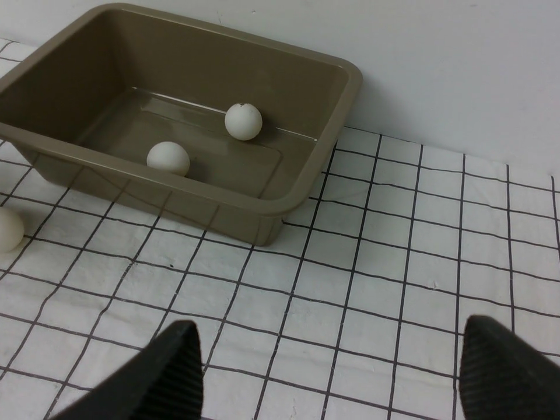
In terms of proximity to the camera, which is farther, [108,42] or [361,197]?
[108,42]

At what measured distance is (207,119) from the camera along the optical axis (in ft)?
2.025

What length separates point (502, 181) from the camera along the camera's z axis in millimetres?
569

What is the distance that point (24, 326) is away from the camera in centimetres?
43.5

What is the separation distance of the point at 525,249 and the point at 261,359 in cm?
28.0

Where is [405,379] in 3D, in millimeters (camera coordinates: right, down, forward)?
(99, 134, 412)

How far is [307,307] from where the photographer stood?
0.454m

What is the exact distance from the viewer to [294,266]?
483 mm

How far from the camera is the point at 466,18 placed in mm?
490

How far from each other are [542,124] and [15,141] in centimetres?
49.9

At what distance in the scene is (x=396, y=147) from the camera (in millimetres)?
600

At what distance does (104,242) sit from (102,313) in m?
0.076

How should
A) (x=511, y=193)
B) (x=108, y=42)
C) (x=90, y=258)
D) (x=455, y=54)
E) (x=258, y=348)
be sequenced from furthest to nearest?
(x=108, y=42), (x=511, y=193), (x=455, y=54), (x=90, y=258), (x=258, y=348)

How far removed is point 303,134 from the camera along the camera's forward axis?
606 mm

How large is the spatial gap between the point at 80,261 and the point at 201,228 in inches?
4.24

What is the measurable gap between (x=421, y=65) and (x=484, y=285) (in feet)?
0.758

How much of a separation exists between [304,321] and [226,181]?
7.16 inches

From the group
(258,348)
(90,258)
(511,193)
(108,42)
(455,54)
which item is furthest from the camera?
(108,42)

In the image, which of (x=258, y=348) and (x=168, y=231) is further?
(x=168, y=231)

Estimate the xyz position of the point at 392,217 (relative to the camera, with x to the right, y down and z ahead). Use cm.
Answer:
(11.4, 0.7, 52.8)

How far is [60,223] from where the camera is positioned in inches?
20.01

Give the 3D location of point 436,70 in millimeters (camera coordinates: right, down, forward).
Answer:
(160, -143, 538)

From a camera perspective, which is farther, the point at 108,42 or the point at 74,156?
the point at 108,42
